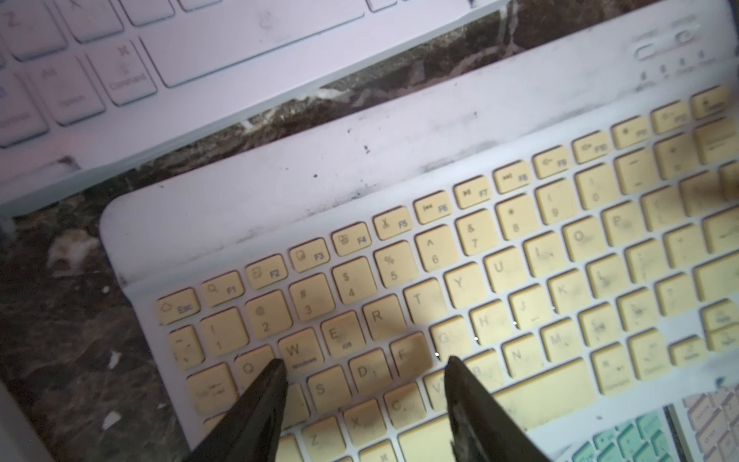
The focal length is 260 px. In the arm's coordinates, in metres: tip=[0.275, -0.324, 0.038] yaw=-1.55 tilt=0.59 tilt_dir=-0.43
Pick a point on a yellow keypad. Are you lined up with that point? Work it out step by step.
Yellow keypad: pixel (520, 260)
Where the gripper would land: (364, 371)
Offset right in the picture ≈ 0.059 m
Offset up in the picture ≈ 0.037 m
Picture right, in the arm's axes = (cos(yaw), sin(yaw)) = (cos(-1.55), sin(-1.55)) = (0.021, -1.000)
Picture up, in the arm's axes = (-sin(yaw), cos(yaw)) = (1.000, 0.021)
Move = offset right × picture right + offset up × picture up = 0.059 × (0.021, -1.000) + 0.037 × (1.000, 0.021) = (0.038, -0.058) m
Goal = tip + move = (0.275, -0.324) + (0.038, -0.058) = (0.313, -0.382) m
Length of the move = √(0.038² + (-0.058)²) = 0.069 m
Lined up (within 0.02 m)? 0.069 ≥ 0.02, so no
